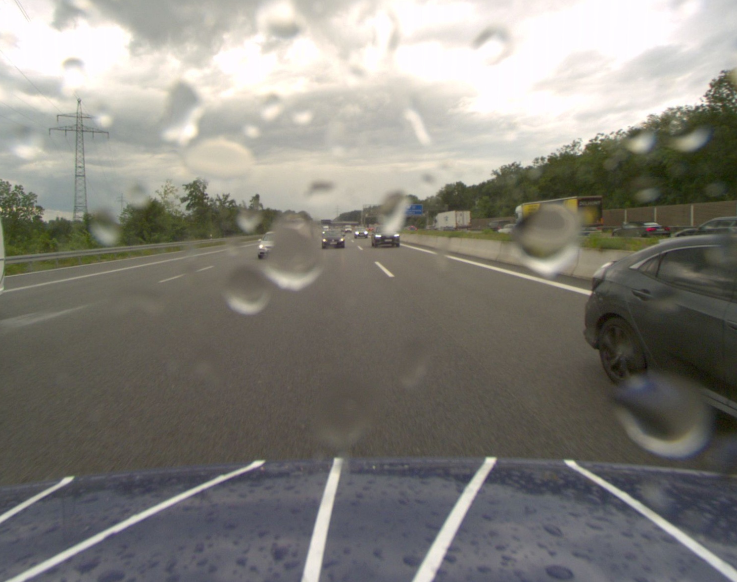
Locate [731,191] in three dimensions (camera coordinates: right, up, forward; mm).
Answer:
(36352, 10248, 47051)

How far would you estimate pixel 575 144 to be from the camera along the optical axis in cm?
7690

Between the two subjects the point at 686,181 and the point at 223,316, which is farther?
the point at 686,181

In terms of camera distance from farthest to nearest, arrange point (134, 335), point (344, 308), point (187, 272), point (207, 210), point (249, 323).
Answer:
point (207, 210)
point (187, 272)
point (344, 308)
point (249, 323)
point (134, 335)

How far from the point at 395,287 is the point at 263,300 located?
3627mm

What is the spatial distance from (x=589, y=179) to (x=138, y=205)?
5616 cm

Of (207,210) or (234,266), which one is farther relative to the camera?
(207,210)

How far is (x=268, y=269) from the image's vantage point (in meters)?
18.4

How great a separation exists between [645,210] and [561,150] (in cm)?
3115

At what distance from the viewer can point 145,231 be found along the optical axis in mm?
42862

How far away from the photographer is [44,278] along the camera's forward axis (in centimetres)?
1658

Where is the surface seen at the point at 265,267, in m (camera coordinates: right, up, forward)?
(-4.55, 1.03, 19.21)

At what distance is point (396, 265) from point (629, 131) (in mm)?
58532

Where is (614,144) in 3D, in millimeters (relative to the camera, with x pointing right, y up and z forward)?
(31342, 18993, 58319)

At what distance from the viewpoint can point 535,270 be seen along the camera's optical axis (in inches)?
591

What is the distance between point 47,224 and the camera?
5438 cm

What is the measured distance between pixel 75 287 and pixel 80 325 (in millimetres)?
7090

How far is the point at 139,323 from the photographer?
8193 millimetres

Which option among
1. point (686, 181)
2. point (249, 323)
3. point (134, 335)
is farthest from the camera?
point (686, 181)

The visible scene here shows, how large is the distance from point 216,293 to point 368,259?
37.3 feet

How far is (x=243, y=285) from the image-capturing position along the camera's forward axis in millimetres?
13295

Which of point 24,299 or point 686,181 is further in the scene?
point 686,181

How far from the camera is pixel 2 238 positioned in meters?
8.20
